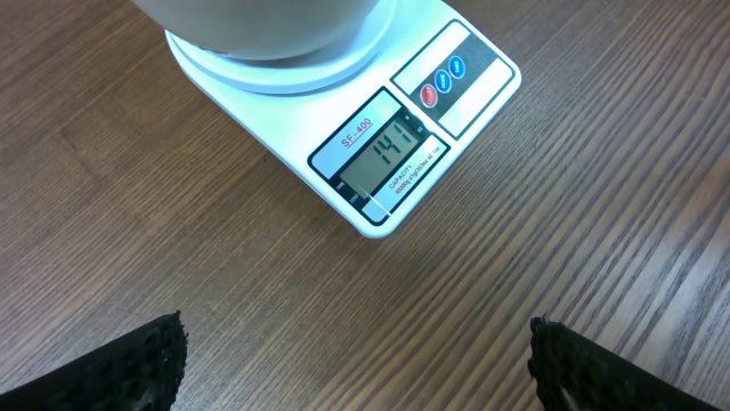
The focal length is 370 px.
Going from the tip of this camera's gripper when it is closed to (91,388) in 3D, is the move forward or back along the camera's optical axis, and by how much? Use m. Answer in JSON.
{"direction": "back", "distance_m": 0.031}

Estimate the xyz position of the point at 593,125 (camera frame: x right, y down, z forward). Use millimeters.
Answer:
(155, -56, 251)

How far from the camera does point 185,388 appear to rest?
0.623 feet

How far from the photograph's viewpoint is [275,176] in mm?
225

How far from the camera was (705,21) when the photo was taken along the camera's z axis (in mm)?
284

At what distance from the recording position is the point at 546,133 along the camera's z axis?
9.72 inches

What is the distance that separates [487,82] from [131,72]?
0.230m

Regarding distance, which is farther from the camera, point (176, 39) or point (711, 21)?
point (711, 21)

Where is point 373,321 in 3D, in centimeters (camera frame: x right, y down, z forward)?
(0.4, 6.4, 20.6)

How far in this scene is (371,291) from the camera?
8.27 inches

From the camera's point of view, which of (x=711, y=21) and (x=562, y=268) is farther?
(x=711, y=21)

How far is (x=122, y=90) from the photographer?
0.235 metres

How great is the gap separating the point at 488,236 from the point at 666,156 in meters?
0.141

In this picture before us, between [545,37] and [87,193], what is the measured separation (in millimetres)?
322

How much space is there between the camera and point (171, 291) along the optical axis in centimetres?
20.3

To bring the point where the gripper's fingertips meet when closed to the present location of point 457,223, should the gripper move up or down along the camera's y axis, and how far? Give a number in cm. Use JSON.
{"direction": "up", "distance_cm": 2.4}

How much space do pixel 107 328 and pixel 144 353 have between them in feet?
0.497

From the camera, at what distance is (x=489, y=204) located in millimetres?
230

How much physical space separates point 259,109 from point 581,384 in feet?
0.647

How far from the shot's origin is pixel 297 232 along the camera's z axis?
217 mm

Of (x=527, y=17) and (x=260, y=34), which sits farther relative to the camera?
(x=527, y=17)

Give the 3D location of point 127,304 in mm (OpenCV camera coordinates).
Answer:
(-130, 53, 199)

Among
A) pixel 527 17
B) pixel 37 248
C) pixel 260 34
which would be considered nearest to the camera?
pixel 260 34

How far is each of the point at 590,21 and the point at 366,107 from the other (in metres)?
0.197

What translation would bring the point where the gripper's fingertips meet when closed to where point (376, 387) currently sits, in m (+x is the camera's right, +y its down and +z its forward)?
(0.006, 0.063, 0.101)

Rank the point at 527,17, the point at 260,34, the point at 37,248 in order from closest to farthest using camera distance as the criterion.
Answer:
1. the point at 260,34
2. the point at 37,248
3. the point at 527,17

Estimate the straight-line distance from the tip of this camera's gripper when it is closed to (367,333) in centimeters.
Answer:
11.4
